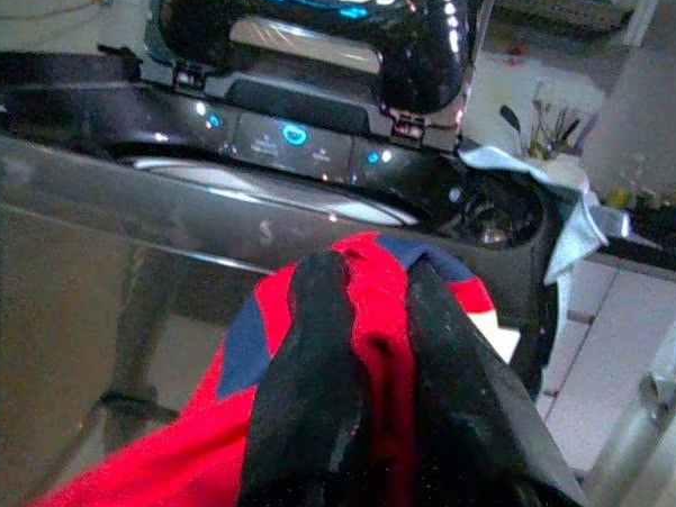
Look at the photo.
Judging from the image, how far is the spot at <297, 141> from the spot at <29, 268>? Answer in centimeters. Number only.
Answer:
43.1
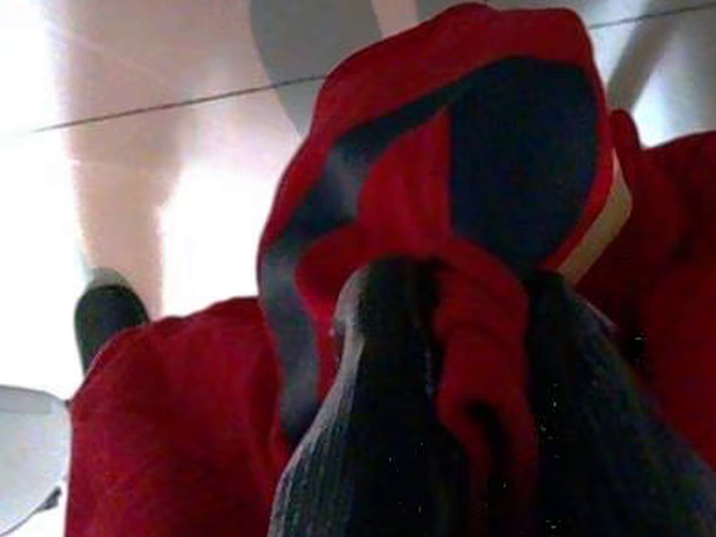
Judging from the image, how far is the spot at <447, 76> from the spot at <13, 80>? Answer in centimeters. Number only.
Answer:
66.1
